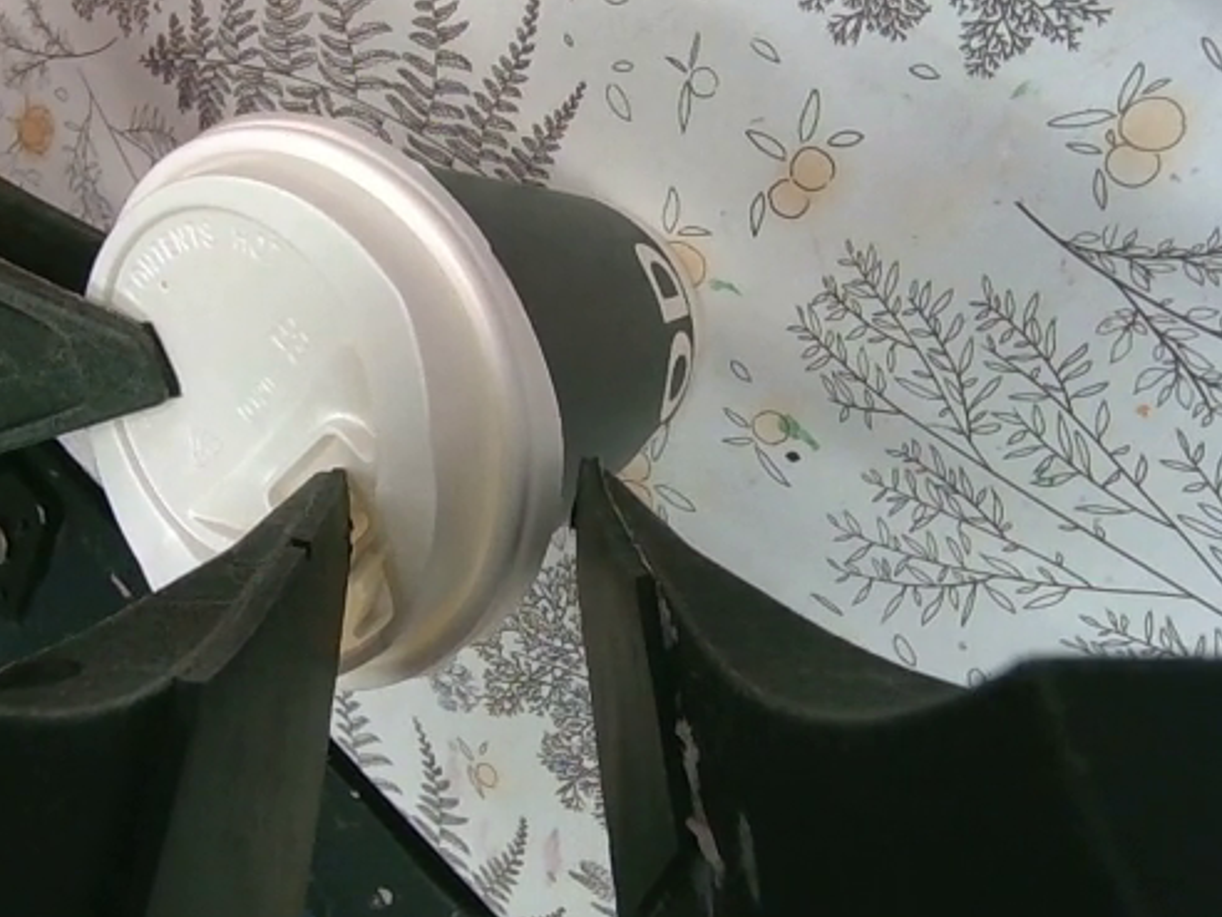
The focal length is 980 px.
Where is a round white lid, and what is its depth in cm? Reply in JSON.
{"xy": [331, 306], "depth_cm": 13.4}
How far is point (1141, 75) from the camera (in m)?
0.176
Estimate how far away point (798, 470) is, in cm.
22.3
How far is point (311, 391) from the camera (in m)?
0.141
